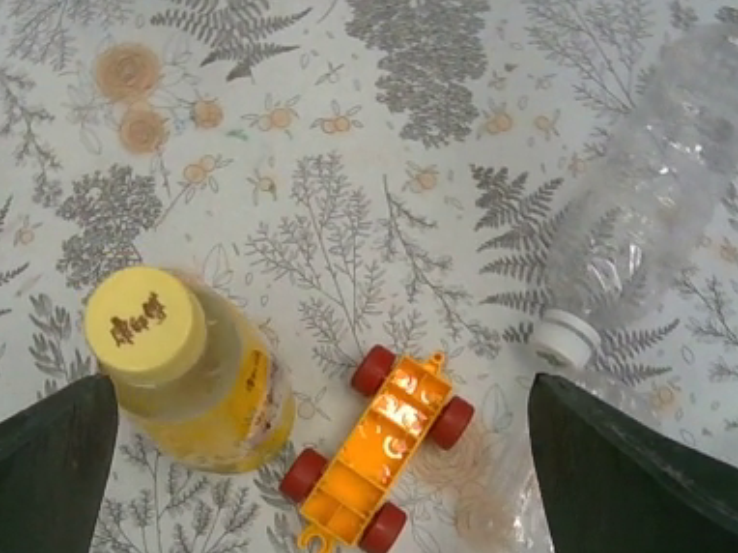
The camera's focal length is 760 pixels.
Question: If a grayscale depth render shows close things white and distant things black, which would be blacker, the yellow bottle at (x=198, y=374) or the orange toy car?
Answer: The orange toy car.

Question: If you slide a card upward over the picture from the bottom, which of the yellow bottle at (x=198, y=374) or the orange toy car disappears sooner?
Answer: The orange toy car.

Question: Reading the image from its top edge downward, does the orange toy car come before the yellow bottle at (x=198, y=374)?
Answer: No.

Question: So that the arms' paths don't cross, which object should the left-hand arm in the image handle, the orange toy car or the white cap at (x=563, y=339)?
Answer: The orange toy car.

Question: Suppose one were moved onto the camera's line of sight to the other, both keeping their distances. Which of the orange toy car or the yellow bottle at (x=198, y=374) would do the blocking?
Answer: The yellow bottle.

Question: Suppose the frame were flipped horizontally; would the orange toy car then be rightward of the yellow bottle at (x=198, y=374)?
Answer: No.

